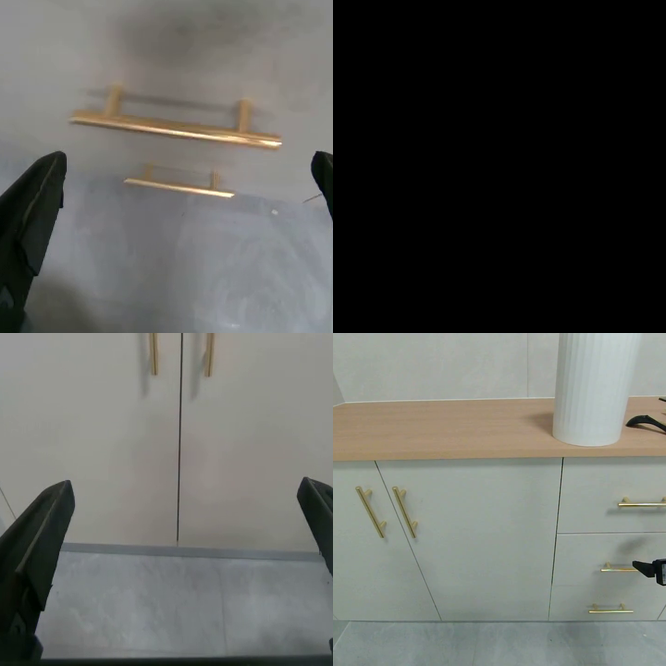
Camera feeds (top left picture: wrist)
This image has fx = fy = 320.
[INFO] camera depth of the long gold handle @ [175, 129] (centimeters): 25
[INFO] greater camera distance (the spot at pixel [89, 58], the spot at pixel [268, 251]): spot at pixel [268, 251]
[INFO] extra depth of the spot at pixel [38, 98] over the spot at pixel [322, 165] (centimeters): 17
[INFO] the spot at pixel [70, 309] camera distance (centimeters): 61
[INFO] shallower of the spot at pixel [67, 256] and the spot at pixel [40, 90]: spot at pixel [40, 90]
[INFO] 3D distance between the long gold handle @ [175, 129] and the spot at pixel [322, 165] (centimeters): 13
